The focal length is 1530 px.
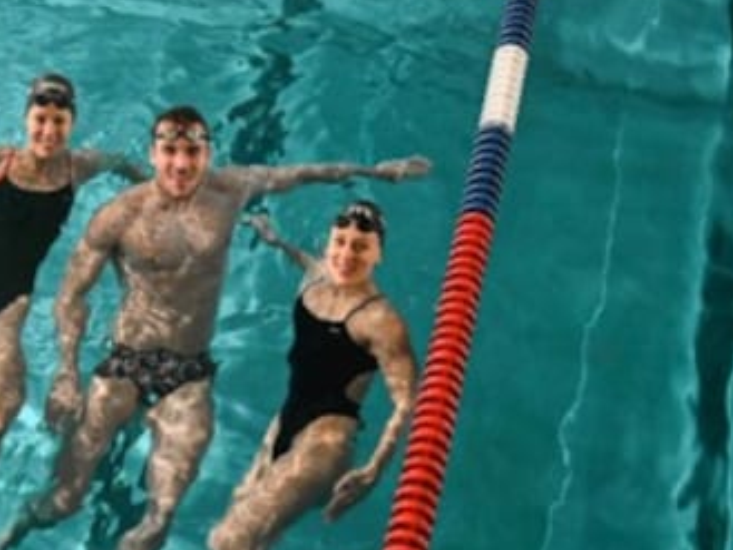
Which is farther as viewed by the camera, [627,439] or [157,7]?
[157,7]

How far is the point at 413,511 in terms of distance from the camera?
3628 millimetres

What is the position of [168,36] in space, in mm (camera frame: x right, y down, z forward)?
(-734, -884, 5670)

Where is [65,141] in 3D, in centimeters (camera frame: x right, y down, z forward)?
(-78, -35, 393)

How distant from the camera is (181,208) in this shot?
389 cm

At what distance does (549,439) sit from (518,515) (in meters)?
0.29

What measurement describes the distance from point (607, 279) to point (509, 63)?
0.78 m

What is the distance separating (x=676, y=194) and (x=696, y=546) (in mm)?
1467

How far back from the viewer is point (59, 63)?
18.0 feet

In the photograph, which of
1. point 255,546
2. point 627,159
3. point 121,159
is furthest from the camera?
point 627,159

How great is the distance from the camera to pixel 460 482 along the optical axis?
439cm

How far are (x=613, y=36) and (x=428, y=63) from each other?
2.59 ft

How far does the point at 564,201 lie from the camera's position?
5.29 meters

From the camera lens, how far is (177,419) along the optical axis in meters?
3.75

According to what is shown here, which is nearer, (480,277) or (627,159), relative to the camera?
(480,277)

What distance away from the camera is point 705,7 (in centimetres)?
619

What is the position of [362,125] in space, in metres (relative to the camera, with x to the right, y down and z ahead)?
(-0.02, -0.52, 5.43)

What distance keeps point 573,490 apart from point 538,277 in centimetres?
84

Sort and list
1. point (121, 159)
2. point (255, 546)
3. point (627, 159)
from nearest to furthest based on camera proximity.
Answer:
point (255, 546) < point (121, 159) < point (627, 159)

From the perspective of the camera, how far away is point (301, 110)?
18.0ft

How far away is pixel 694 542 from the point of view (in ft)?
14.6

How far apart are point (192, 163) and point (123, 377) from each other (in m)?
0.56

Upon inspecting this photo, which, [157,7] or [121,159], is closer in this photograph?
[121,159]
